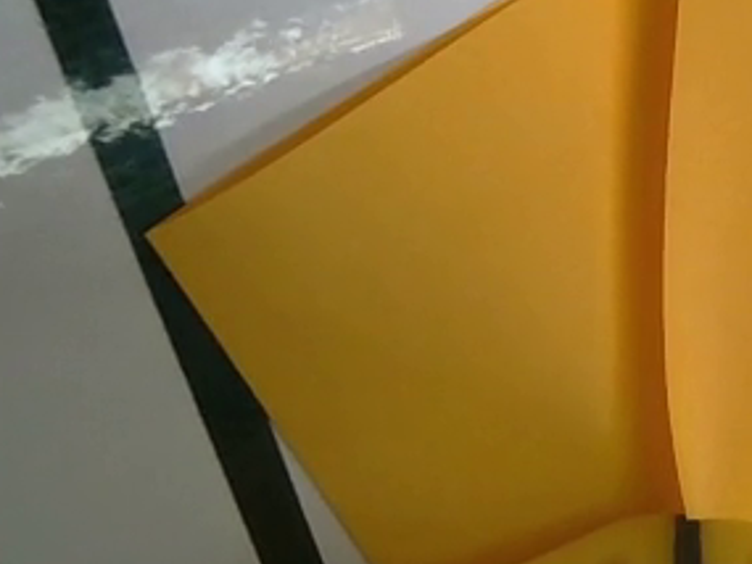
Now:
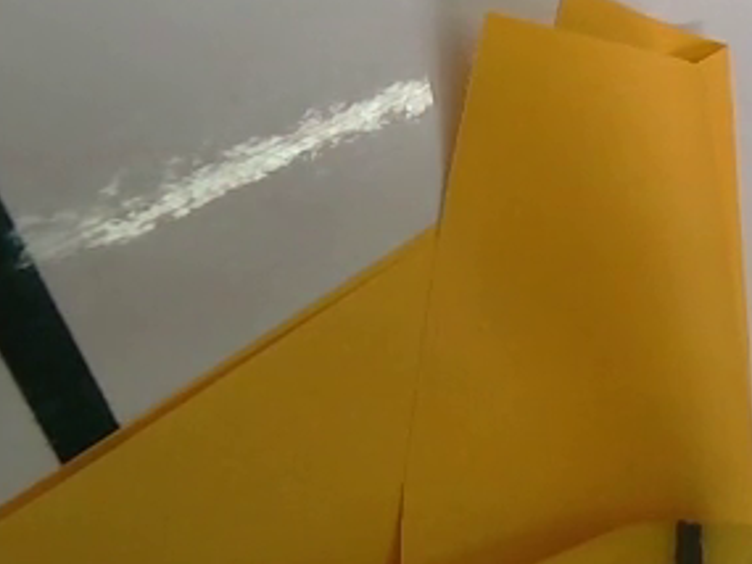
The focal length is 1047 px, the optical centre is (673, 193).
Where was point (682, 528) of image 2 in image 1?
on the gripper
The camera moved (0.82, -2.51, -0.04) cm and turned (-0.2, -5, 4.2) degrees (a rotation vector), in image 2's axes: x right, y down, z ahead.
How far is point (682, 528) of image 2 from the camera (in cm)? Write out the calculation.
In image 1: it moves with the camera, so can't triangulate
Depth by eye ≈ 8.9 cm
